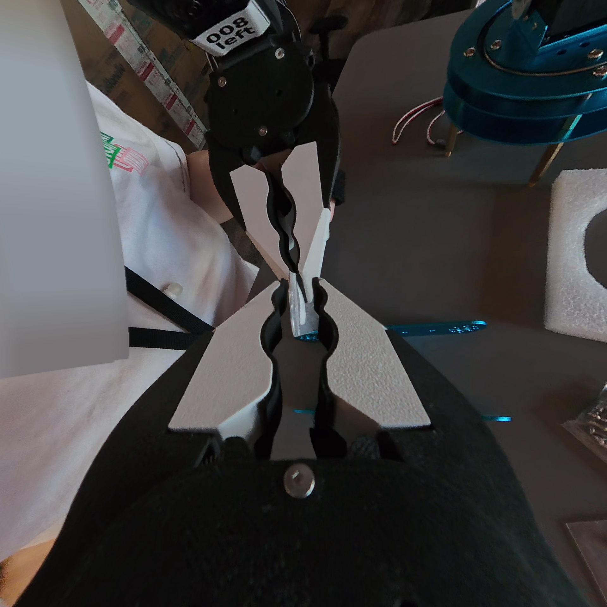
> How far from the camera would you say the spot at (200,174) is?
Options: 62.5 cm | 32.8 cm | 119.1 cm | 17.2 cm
32.8 cm
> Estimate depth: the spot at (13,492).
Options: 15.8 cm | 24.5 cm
15.8 cm
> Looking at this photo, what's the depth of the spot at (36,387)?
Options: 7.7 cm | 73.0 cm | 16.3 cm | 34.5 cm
16.3 cm
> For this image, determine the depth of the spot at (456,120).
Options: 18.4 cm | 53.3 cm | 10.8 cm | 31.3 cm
18.4 cm
